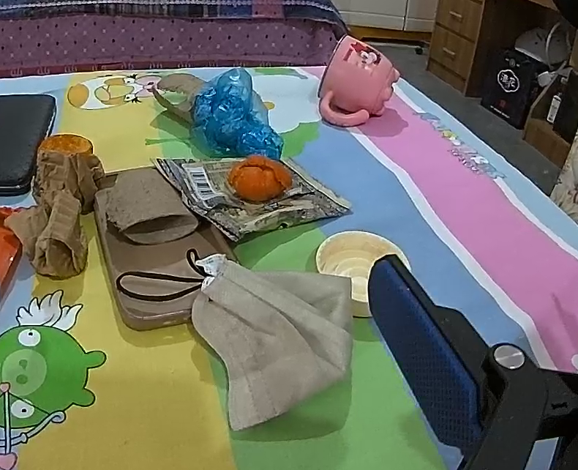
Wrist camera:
- What's the z-distance of the point at 406,11 from the camera? Answer in centimetres. Round it. Say it as you would aloud.
- two hundred sixty-four centimetres
- Need depth of the point at 499,187 from the camera. Answer in centimetres. Round it. Say it as you would aloud.
- forty centimetres
- How far from the camera would you say the point at 341,322 is? Answer in centimetres. Round it. Say it as you would aloud.
- twenty-two centimetres
- Note to self: check how much farther the point at 63,140 is from the camera than the point at 44,249. Answer in centimetres. Round it. Say it as you would aloud.
- nine centimetres
- Need depth of the point at 134,375 from the camera. Answer in centimetres. Round it. Say it as you would aloud.
- twenty-one centimetres
- If I'm looking through this camera, how far away is the point at 370,12? Answer in centimetres. Round it. Say it as you would aloud.
- two hundred fifty-eight centimetres
